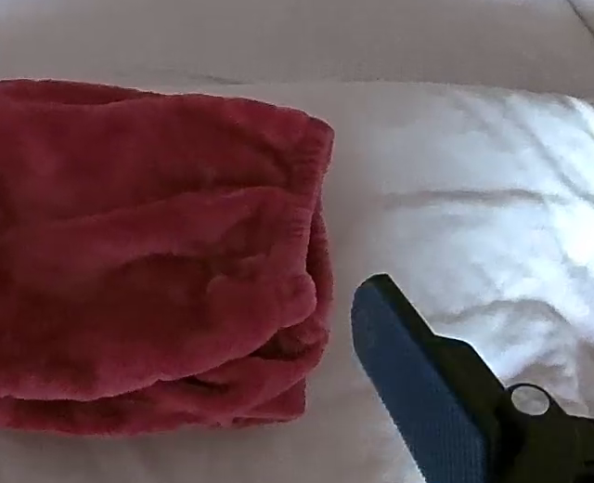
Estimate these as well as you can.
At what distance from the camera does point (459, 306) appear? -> Roughly 0.442 meters.
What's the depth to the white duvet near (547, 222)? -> Roughly 0.478 meters.
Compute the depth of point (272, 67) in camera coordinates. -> Roughly 0.800 meters.
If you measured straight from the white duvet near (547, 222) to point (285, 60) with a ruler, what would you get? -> Roughly 0.479 meters.
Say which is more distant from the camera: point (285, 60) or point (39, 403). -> Point (285, 60).
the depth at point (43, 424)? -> Roughly 0.352 meters.
